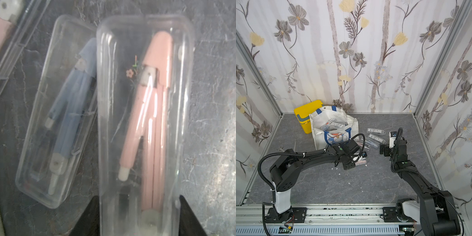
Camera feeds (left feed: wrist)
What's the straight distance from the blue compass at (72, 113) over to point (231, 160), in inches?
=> Around 4.9 inches
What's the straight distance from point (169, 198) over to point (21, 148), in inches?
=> Around 5.3 inches
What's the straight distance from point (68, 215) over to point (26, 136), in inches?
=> Around 3.0 inches
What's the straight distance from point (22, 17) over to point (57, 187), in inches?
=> Around 5.2 inches
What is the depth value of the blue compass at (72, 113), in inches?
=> Around 5.1 inches
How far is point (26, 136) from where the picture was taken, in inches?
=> Around 5.8 inches
